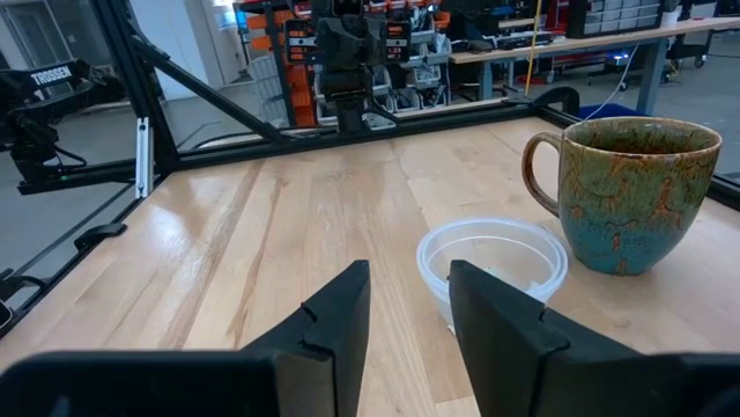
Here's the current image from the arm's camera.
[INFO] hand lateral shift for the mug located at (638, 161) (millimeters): right 165
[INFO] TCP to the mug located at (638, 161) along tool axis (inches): 5.7
